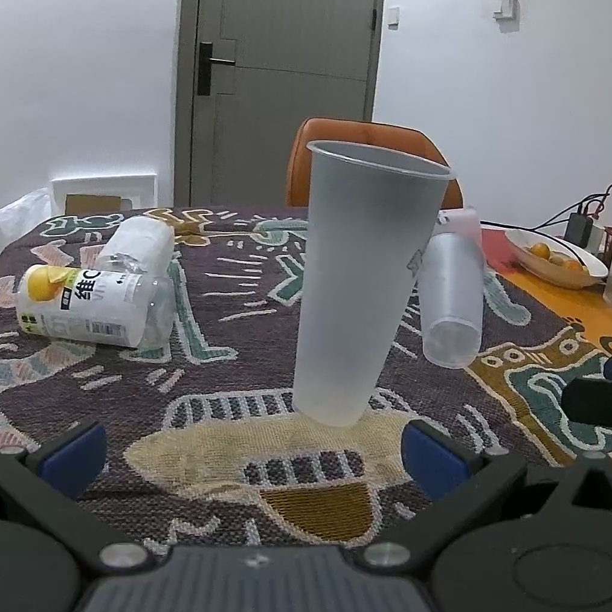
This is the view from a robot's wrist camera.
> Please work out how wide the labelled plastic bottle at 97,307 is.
A gripper closing on the labelled plastic bottle at 97,307 needs an opening of about 5.8 cm.
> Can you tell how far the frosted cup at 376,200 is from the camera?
Looking through the camera, the frosted cup at 376,200 is about 21.5 cm away.
